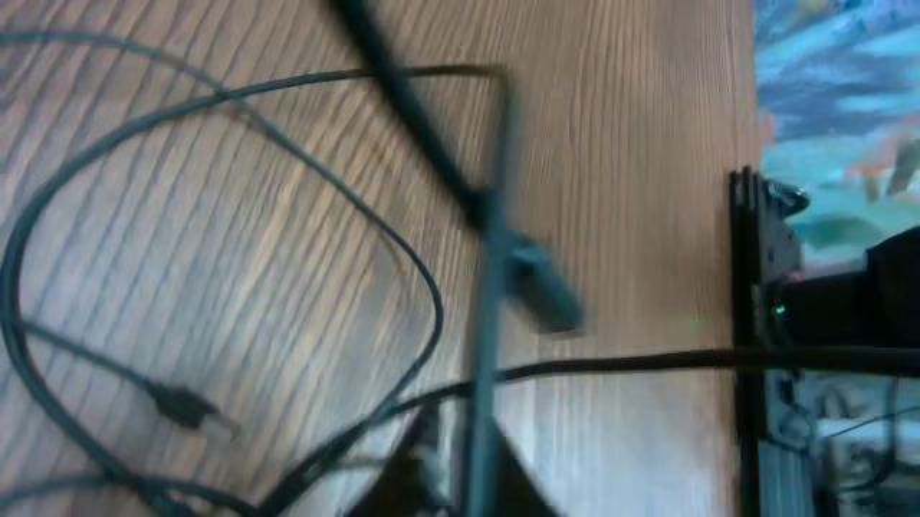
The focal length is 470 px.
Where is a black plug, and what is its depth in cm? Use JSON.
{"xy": [183, 407], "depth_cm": 18.4}
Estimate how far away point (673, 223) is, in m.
0.39
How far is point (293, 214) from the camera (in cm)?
22.6
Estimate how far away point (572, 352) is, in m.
0.29
